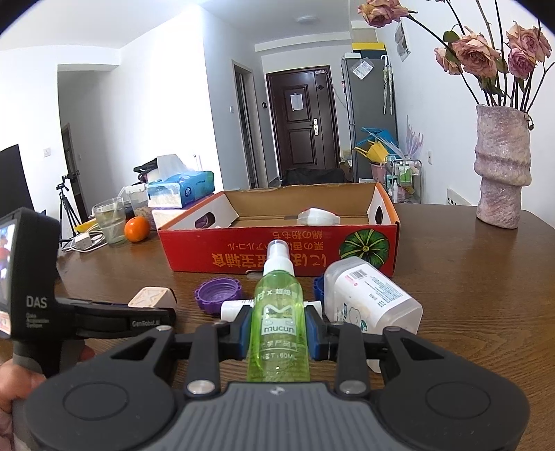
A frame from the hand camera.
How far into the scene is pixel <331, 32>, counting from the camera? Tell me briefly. Approximately 307.2 cm.
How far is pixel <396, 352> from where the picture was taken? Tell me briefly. Around 7.1 cm.
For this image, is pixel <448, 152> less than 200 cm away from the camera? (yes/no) yes
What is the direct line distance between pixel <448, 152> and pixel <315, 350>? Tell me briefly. 154.5 cm
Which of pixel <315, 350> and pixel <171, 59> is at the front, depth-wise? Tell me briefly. Pixel <315, 350>, it seems.
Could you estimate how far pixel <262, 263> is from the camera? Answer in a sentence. Its depth is about 32.7 cm.
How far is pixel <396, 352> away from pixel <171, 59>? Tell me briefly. Somewhere around 333.1 cm.
